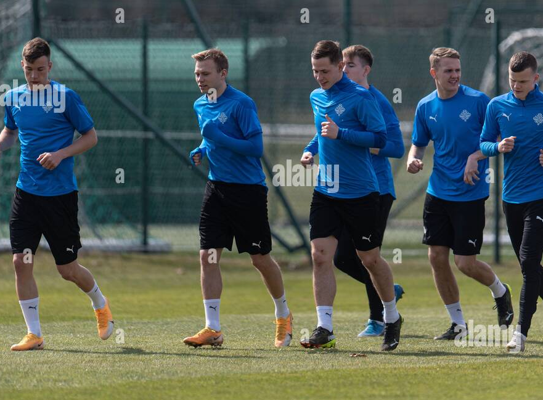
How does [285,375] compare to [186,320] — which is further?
[186,320]

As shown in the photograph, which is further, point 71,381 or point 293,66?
point 293,66

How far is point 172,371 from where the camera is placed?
14.6 meters

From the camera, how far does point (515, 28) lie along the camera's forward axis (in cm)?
4647

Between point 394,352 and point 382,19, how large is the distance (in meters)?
36.9

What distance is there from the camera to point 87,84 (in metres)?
34.4

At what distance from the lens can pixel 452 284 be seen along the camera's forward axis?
60.1ft

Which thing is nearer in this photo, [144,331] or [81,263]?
[144,331]

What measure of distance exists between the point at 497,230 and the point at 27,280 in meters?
13.2

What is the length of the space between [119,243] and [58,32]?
3.98 metres

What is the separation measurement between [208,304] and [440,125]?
2.41m

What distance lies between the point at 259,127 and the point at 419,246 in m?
15.6

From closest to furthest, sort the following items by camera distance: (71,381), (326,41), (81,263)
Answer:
(71,381) < (326,41) < (81,263)

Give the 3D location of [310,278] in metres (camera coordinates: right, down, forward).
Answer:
(0.45, 0.91, 27.35)

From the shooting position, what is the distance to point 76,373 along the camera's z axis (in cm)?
1445

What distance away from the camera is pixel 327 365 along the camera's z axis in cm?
1503

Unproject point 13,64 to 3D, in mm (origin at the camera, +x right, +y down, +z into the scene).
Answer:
(-3803, -2002, 35219)

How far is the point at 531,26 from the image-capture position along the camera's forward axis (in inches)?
1928

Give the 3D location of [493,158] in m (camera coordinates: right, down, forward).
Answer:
(3.46, -0.64, 37.14)

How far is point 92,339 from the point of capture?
17.9 meters

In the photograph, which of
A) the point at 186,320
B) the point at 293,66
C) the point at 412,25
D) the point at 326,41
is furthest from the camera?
the point at 293,66

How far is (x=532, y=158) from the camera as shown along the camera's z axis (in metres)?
16.5

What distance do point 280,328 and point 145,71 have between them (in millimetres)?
14961
